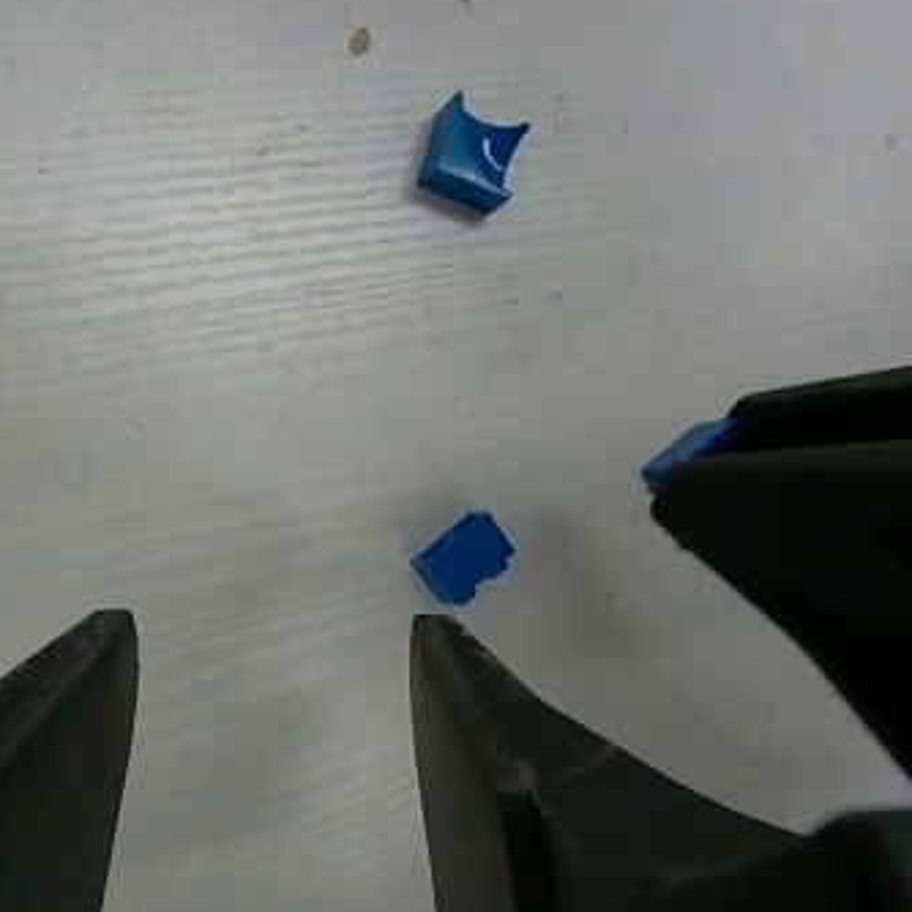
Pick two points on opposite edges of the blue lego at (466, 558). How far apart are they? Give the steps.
True span ≈ 1.7 cm
Endpoints: (429, 589), (500, 530)
Apparent span = sqrt((500 - 429)^2 + (589 - 530)^2) = 92 px
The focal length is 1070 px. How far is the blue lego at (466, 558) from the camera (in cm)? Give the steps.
Depth = focal length * true span / apparent span = 1070 * 1.7 / 92 = 19.8 cm
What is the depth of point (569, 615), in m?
0.210
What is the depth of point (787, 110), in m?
0.228
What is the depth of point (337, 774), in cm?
19.5
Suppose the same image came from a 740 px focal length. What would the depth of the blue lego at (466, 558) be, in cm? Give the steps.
Depth = focal length * true span / apparent span = 740 * 1.7 / 92 = 13.7 cm
